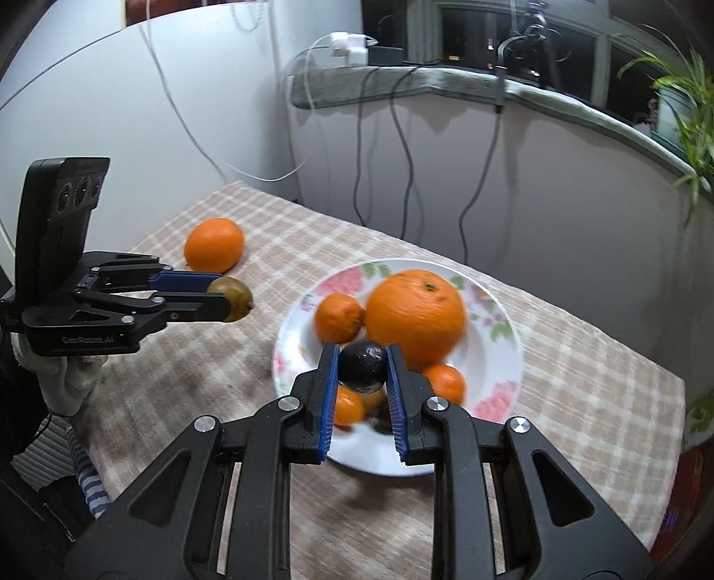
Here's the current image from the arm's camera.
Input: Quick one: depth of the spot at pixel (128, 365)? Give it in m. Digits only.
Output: 0.208
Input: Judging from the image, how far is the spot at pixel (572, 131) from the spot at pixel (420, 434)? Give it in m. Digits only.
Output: 0.395
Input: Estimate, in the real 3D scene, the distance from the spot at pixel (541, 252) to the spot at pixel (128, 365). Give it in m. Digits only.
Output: 0.591
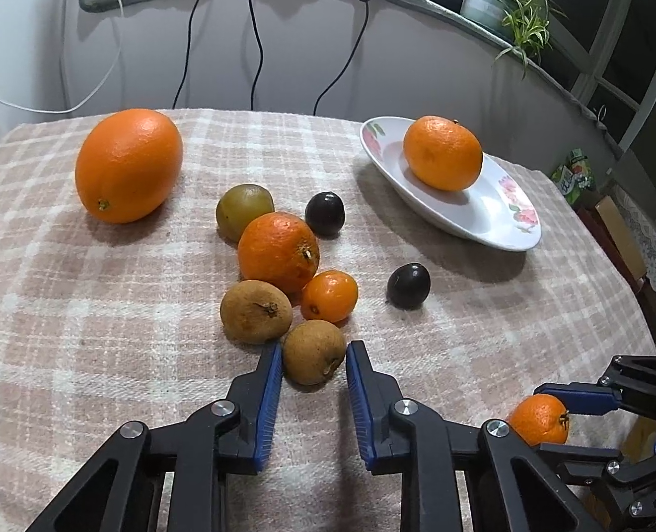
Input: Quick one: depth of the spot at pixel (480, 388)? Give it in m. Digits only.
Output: 0.143
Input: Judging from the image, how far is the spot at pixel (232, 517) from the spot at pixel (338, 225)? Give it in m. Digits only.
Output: 0.164
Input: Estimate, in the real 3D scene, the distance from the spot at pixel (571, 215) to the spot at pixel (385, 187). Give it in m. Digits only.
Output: 0.378
